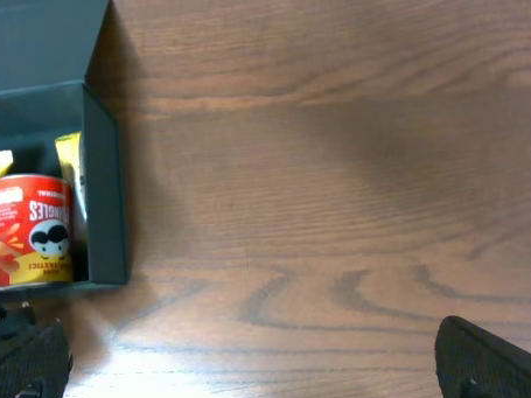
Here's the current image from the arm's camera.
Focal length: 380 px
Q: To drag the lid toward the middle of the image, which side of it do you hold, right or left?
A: Right.
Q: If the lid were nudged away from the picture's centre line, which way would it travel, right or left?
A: Left.
